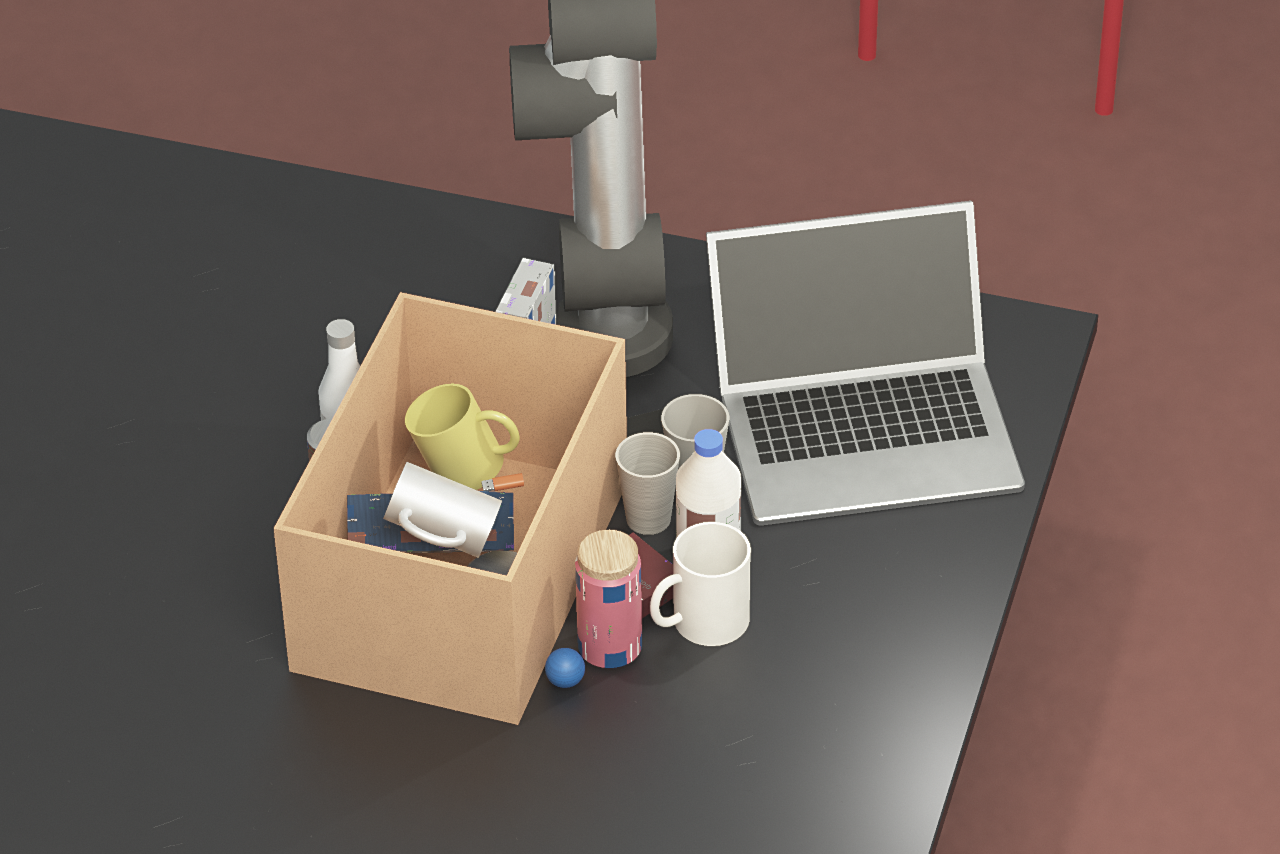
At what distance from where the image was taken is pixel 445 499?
4.095 m

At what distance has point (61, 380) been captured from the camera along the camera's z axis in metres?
4.506

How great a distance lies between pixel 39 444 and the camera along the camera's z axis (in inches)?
174.44

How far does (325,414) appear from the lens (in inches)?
168.79

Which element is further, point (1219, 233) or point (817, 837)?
point (1219, 233)

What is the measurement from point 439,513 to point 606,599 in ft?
0.649

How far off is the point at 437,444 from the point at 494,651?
268 millimetres

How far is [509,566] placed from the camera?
423.2 centimetres

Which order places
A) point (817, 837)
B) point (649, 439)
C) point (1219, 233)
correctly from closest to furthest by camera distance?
point (817, 837) < point (649, 439) < point (1219, 233)

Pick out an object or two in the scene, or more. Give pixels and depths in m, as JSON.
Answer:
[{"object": "cup", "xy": [648, 480], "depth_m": 4.244}, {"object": "mug", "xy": [708, 585], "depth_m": 4.131}]

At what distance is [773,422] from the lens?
14.518 feet

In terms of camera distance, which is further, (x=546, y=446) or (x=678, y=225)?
(x=678, y=225)

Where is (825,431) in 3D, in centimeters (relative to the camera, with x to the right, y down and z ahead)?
(21.1, 0.5, 441.4)

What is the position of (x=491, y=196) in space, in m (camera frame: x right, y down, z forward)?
(-0.221, -0.343, 5.780)

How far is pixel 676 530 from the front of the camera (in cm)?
424.7

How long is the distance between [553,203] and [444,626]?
1806 millimetres

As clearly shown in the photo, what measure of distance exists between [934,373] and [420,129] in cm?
161.2

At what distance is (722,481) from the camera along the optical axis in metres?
4.165
